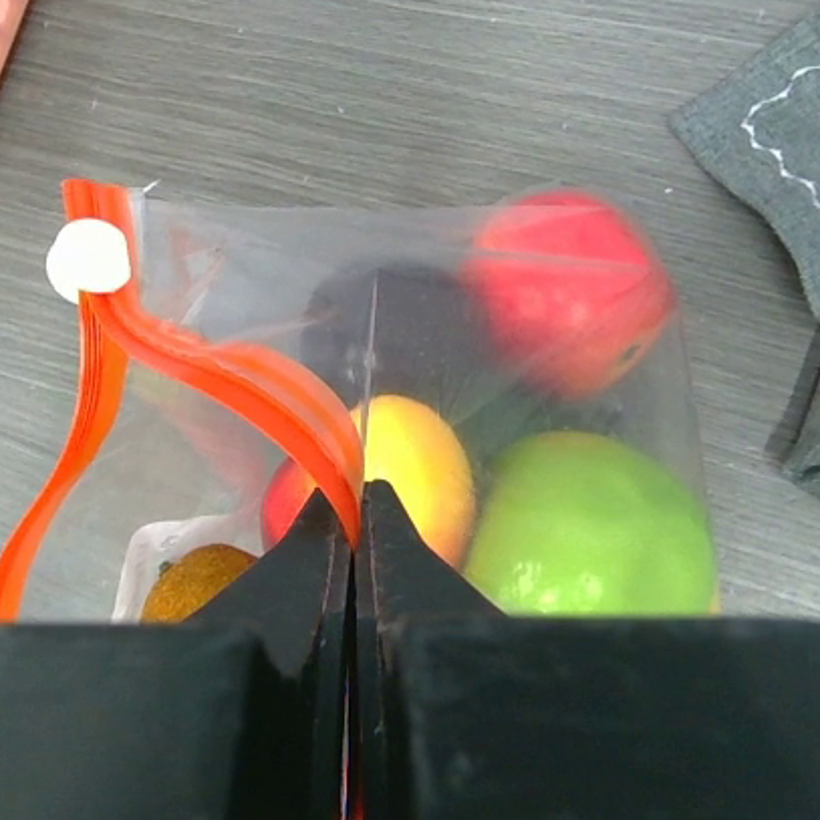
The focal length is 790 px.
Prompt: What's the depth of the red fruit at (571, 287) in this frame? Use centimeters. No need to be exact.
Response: 34 centimeters

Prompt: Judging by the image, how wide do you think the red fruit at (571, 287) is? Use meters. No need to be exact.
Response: 0.08 meters

